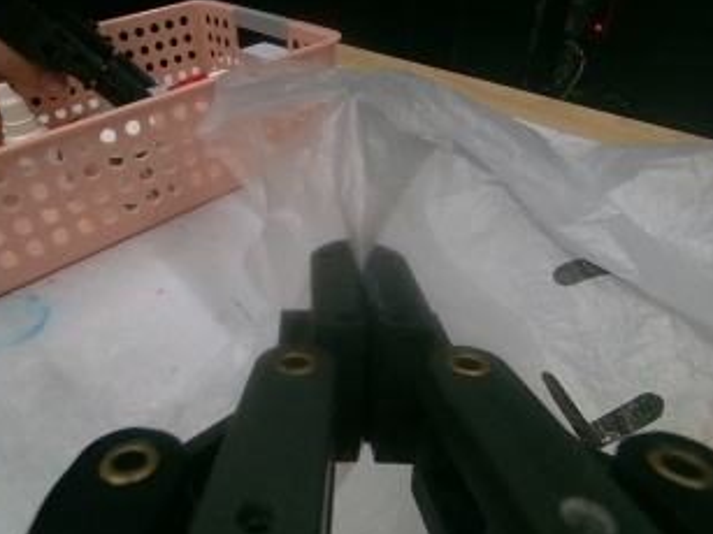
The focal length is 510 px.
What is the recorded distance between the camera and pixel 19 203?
0.825 feet

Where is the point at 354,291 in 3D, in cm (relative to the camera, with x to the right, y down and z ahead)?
(-0.1, 0.4, 9.1)

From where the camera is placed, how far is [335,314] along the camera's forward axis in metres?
0.083

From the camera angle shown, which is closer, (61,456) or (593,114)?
(61,456)

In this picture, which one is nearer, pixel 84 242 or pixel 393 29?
pixel 84 242

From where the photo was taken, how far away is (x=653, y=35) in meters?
1.695

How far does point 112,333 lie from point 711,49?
72.06 inches

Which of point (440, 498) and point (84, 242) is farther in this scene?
point (84, 242)

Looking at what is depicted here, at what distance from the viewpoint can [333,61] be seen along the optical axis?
35.3 cm

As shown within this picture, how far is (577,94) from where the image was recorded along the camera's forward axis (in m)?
1.849

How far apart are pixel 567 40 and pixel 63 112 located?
1.724 metres

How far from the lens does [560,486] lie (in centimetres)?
5.3

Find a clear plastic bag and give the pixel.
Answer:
(426, 140)

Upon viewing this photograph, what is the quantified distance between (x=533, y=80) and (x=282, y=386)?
1848 millimetres

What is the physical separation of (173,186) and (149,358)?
0.412 ft

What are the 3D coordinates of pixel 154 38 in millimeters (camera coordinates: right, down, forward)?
(-184, -209, 445)

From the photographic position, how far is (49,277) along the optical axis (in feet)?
0.926

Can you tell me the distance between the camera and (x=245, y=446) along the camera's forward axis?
0.056 meters
